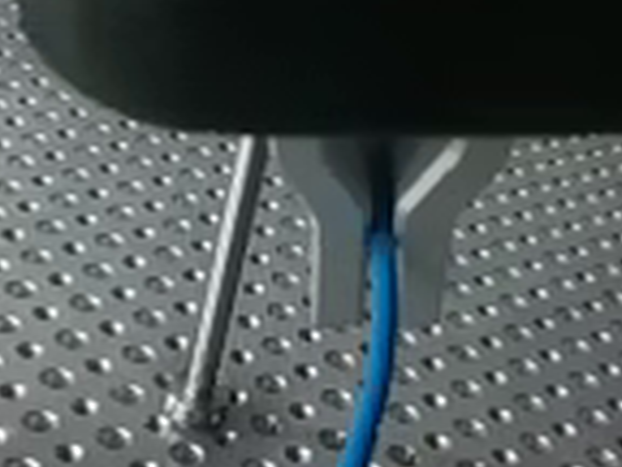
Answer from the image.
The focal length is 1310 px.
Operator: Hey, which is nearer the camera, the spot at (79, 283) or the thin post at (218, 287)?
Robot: the thin post at (218, 287)
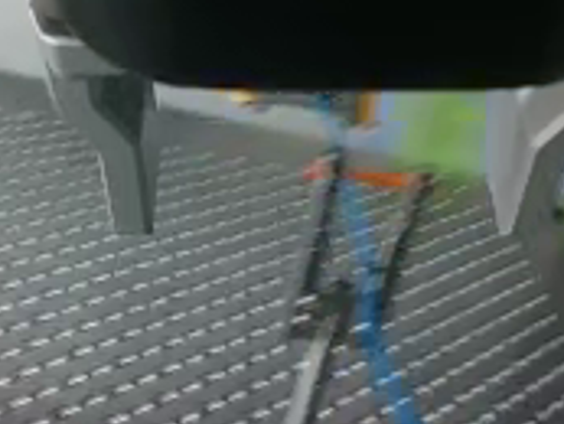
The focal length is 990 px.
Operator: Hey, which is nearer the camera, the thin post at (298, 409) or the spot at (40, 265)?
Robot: the thin post at (298, 409)
